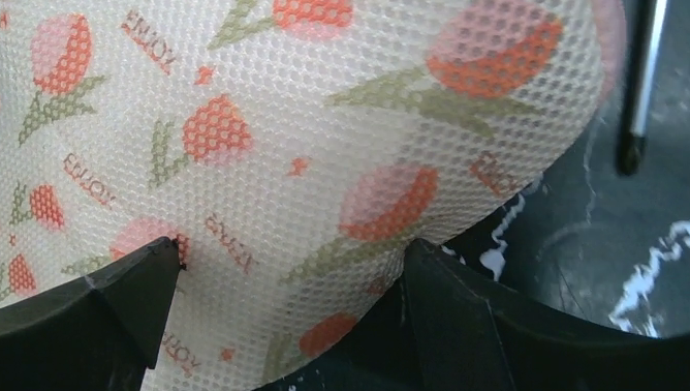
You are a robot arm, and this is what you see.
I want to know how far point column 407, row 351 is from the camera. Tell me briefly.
It's about 6.3 inches away.
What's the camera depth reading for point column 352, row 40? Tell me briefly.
I'd estimate 4.7 inches.
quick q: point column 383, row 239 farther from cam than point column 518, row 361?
Yes
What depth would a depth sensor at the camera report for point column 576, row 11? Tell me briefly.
4.5 inches from the camera.
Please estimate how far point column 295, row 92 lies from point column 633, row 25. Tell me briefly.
Best guess: 3.8 inches.
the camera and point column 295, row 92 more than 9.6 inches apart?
No
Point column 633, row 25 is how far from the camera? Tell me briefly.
About 5.1 inches.
